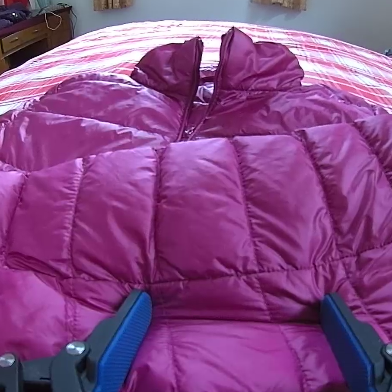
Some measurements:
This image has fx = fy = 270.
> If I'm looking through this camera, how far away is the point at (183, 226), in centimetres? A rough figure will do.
12 centimetres
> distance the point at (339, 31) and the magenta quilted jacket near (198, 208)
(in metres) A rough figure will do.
2.08 metres
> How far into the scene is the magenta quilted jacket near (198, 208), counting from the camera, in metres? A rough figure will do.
0.12 metres
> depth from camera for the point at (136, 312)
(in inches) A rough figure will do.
4 inches
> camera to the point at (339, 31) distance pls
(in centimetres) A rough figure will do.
146 centimetres
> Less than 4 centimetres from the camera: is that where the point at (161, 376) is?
nope
